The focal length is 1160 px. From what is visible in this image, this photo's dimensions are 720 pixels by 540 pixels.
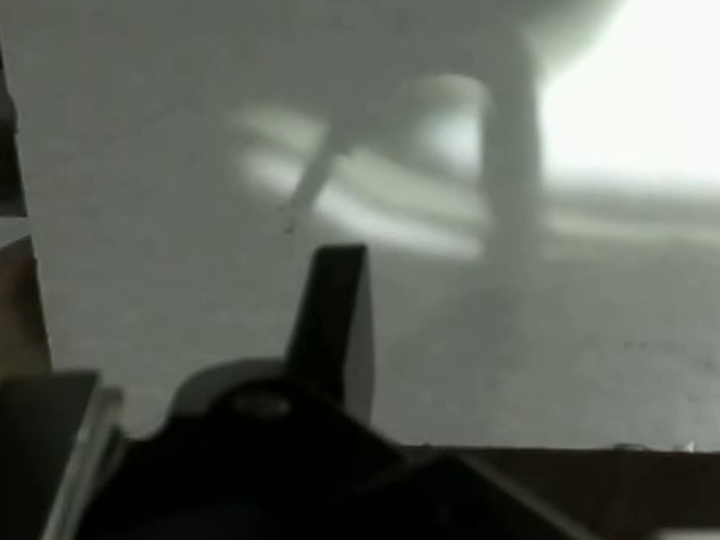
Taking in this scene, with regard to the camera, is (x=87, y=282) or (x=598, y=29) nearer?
(x=598, y=29)

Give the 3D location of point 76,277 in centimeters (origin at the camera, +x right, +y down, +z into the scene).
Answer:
(-7.1, 0.1, 30.4)

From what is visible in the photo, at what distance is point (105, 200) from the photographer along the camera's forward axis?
29.5 centimetres

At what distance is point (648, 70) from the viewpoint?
243 mm

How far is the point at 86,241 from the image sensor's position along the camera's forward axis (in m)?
0.300

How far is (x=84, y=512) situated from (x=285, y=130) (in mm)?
180

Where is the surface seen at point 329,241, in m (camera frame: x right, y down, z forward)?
(-0.007, -0.007, 0.279)

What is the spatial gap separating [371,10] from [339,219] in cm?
5.0

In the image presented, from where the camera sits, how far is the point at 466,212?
266mm

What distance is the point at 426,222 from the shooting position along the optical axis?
0.269 meters

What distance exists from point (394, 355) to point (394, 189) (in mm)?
41

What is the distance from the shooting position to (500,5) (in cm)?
25.0

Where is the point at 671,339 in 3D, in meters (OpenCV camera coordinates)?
(0.070, 0.016, 0.258)

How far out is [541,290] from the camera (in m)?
0.265

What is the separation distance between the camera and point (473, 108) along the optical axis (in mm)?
258

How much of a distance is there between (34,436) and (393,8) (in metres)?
0.169

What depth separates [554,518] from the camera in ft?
0.298

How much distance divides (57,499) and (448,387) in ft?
0.599

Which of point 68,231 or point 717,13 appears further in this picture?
point 68,231

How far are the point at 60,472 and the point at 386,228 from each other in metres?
0.173
